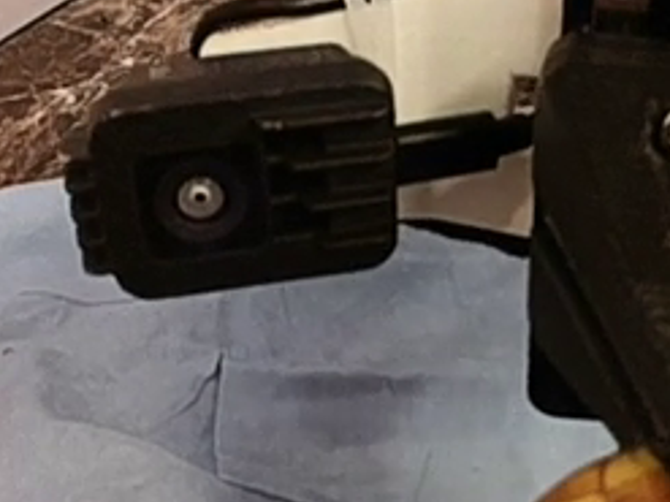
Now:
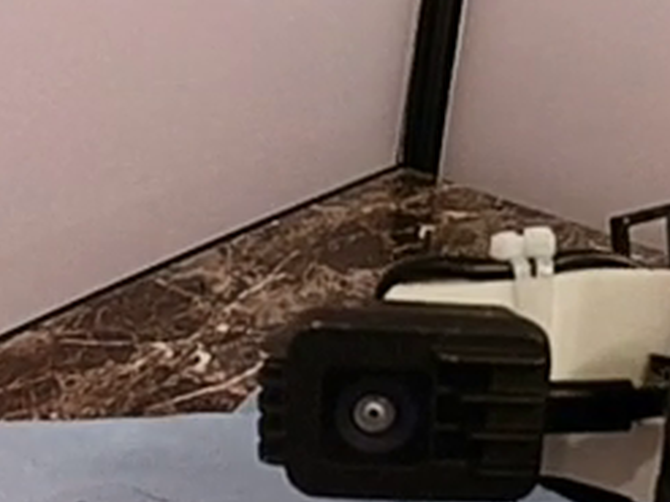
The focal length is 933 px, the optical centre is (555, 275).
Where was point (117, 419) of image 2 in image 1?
[19, 184]
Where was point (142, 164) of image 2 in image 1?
out of view
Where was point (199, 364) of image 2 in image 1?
hidden
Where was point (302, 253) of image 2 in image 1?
out of view
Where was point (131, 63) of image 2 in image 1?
out of view
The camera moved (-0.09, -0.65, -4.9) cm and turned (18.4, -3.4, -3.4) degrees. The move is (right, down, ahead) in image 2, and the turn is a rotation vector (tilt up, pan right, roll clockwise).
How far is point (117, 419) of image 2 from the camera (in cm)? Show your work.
Same point in image 1: (19, 184)
Lens distortion: too large to triangulate
Depth ~ 42.4 cm
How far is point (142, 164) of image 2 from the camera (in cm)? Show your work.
Same point in image 1: out of view, so can't triangulate
Depth ~ 59.3 cm
